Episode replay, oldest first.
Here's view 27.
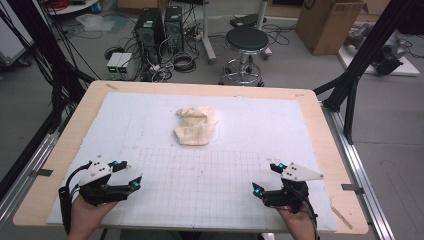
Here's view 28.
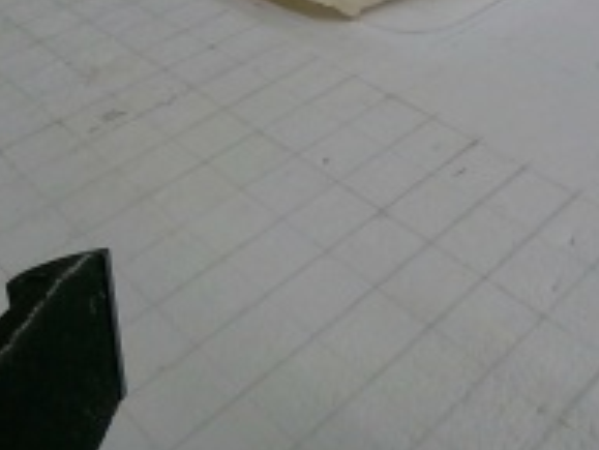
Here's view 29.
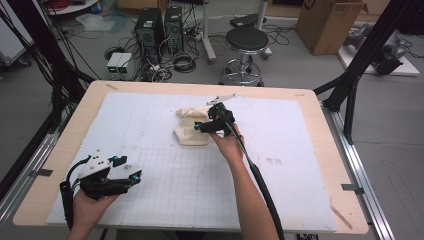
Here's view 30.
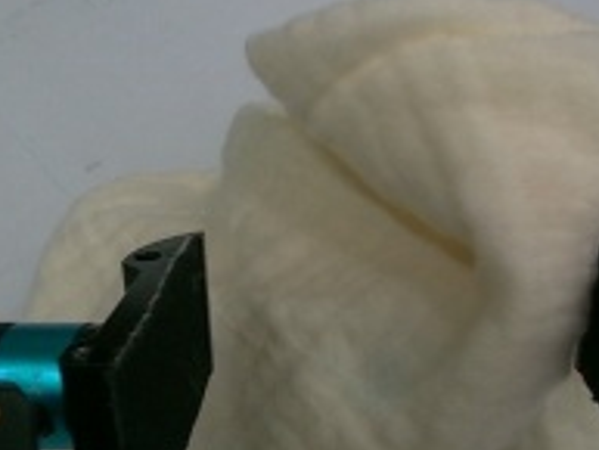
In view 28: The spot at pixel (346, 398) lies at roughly 16.0 cm from the camera.
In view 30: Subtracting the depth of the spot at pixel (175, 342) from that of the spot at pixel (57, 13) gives 17.8 cm.
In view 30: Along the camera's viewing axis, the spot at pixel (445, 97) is 12.5 cm out.
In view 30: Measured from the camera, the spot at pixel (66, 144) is 22.2 cm away.
